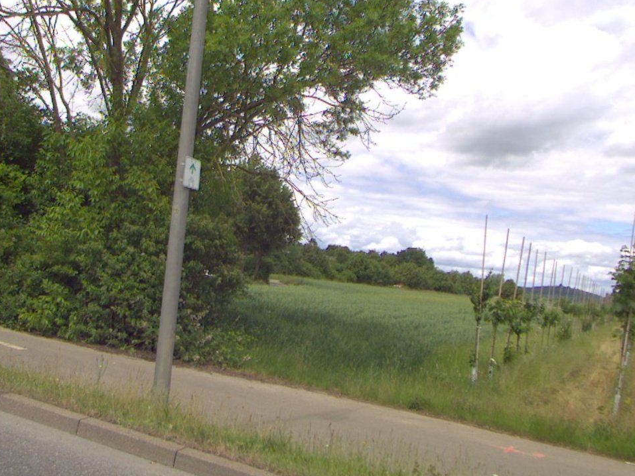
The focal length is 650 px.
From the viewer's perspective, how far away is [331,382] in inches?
493

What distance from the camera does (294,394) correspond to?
11.1 meters

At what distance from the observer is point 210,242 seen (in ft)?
43.7

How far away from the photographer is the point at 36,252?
45.3 feet

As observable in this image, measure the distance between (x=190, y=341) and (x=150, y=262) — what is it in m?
1.72

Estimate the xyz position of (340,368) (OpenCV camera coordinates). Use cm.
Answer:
(48, 286, 1496)

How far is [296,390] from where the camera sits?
11.6m

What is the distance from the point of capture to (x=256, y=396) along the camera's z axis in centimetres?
1025

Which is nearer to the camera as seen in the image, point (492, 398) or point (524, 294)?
point (492, 398)

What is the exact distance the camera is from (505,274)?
15997 mm

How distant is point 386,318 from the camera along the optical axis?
28.6 m

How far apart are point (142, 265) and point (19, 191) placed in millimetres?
5938

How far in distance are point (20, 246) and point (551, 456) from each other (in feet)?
36.0

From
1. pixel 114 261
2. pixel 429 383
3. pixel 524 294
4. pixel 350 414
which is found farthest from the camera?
pixel 524 294

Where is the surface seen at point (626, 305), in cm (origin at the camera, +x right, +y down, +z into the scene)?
(605, 133, 1407)

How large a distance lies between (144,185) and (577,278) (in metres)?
25.0

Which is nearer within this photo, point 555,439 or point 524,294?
point 555,439

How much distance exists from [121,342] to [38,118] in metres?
9.08

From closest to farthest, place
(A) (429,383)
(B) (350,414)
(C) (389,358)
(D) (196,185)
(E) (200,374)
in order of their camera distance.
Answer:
1. (D) (196,185)
2. (B) (350,414)
3. (E) (200,374)
4. (A) (429,383)
5. (C) (389,358)

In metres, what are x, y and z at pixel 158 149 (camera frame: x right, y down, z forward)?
(-3.68, -1.98, 14.89)

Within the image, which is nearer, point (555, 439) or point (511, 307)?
point (555, 439)

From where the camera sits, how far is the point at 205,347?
504 inches

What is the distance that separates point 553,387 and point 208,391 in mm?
10948
